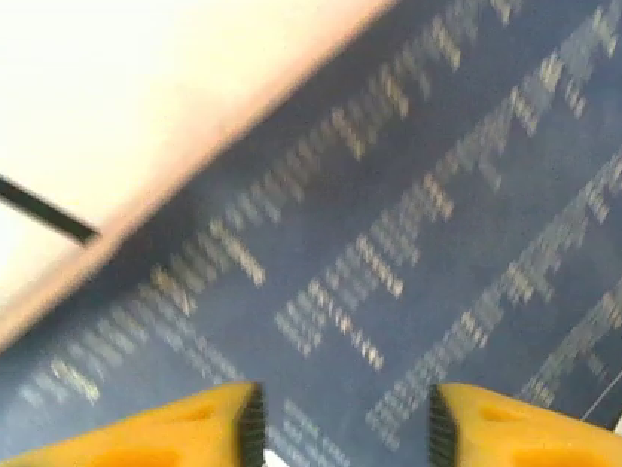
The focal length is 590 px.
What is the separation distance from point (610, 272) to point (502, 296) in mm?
35

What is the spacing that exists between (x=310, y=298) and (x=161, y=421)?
5.1 centimetres

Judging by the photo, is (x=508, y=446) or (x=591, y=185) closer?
(x=508, y=446)

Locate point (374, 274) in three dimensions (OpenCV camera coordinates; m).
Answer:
(0.014, 0.009, 0.129)

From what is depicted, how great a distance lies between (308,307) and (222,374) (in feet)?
0.072

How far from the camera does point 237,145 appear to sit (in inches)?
4.43

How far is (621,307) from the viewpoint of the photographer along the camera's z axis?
15.6 cm

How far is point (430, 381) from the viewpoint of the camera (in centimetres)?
13.9

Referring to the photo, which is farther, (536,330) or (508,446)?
(536,330)

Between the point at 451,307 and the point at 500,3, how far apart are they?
7.0cm

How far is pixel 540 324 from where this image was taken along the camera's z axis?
14.7 cm

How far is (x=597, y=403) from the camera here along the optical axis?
16.0 centimetres

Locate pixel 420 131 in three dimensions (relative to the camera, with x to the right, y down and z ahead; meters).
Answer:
(0.024, -0.022, 0.126)

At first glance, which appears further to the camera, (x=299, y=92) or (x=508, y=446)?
(x=299, y=92)

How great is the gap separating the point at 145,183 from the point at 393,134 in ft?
0.172

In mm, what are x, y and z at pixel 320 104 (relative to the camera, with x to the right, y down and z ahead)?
(2, -26, 118)

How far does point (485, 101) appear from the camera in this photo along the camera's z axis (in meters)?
0.131

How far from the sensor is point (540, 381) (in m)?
0.151

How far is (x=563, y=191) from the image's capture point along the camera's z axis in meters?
0.142

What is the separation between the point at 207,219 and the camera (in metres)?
0.113

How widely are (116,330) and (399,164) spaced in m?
0.066
